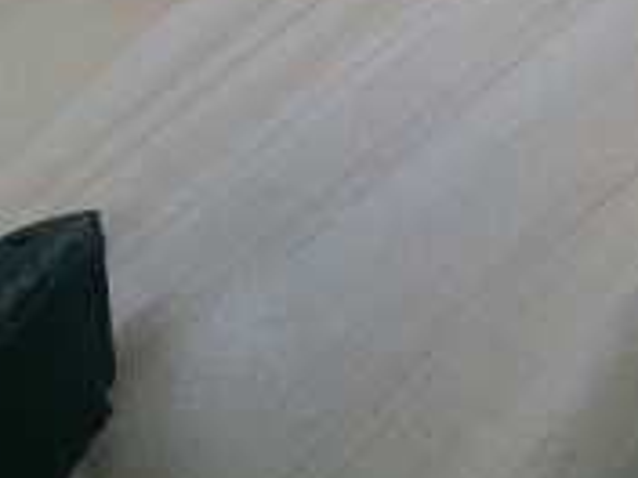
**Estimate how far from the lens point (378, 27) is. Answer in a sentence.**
The z-distance from the camera to point (378, 27) is 13.7 centimeters.

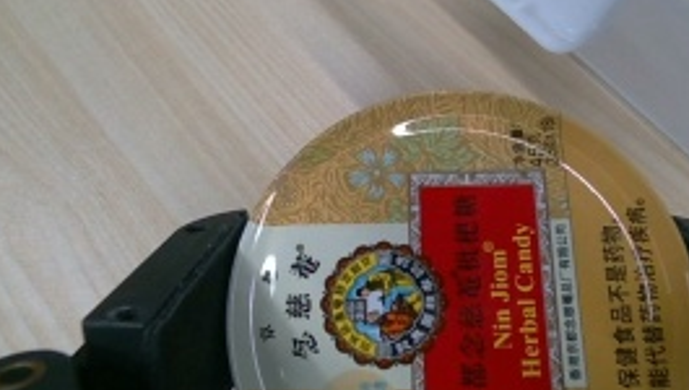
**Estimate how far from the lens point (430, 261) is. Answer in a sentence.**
The z-distance from the camera to point (430, 261) is 7.7 centimeters.

